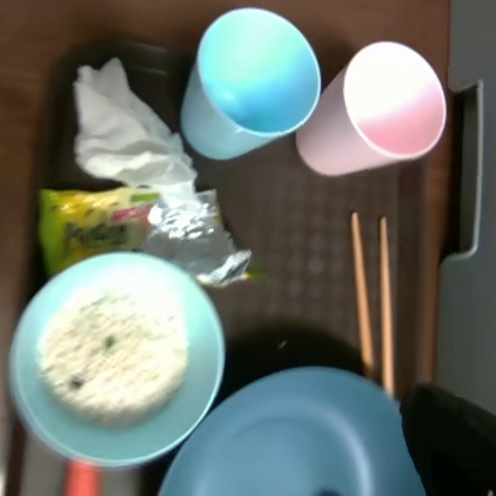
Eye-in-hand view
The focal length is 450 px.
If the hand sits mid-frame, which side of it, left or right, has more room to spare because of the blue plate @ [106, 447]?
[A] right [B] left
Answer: A
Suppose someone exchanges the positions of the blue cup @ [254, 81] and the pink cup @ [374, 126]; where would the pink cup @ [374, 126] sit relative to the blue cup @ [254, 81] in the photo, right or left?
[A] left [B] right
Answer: A
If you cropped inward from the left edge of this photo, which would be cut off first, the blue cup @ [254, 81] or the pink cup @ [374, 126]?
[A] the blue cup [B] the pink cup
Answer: A
